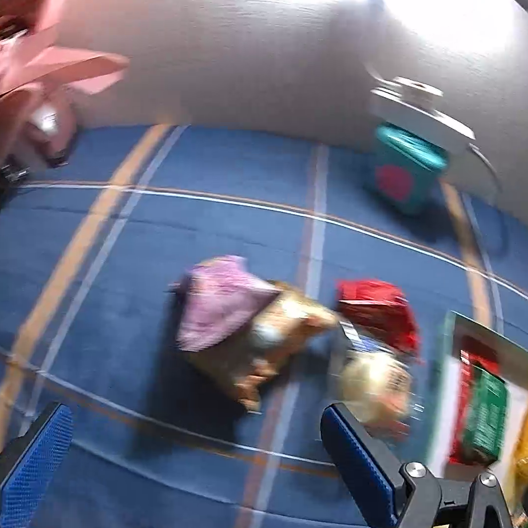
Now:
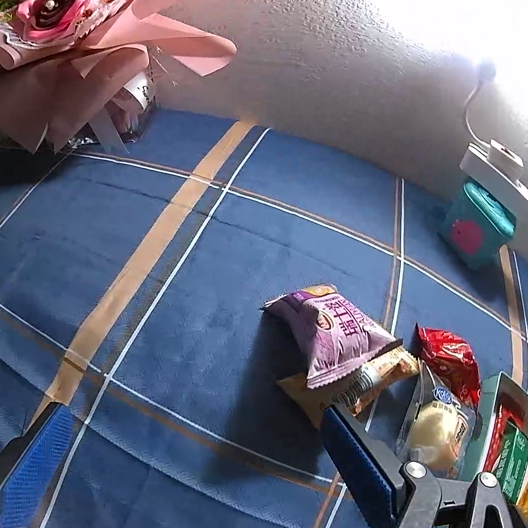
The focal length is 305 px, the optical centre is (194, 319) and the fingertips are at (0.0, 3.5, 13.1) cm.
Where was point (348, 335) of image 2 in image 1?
[229, 296]
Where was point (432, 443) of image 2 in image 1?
[360, 398]
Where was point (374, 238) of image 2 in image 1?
[289, 204]
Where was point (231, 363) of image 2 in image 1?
[144, 345]
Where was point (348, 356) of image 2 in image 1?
[230, 316]
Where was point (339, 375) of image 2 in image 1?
[224, 336]
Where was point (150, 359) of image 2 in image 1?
[74, 352]
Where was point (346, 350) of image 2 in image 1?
[227, 310]
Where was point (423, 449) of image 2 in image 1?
[350, 405]
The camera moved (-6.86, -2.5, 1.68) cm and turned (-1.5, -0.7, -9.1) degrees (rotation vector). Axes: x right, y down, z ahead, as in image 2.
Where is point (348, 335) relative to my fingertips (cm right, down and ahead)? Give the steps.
In image 1: (229, 296)
Lens distortion: too large to triangulate
Depth ≈ 16.2 cm
Right of the camera ≈ 9.0 cm
Down from the camera ≈ 1.0 cm
From the fingertips = (right, down, depth) - fingertips = (9.0, 1.0, 16.2) - (0.0, 3.5, 13.1) = (9.0, -2.5, 3.1) cm
Is that point where the fingertips would close? no
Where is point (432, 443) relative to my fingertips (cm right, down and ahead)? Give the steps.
In image 1: (360, 398)
Lens distortion: too large to triangulate
Depth ≈ 15.2 cm
Right of the camera ≈ 16.8 cm
Down from the camera ≈ 8.8 cm
From the fingertips = (right, down, depth) - fingertips = (16.8, 8.8, 15.2) - (0.0, 3.5, 13.1) = (16.8, 5.3, 2.1) cm
Is that point where the fingertips would close? no
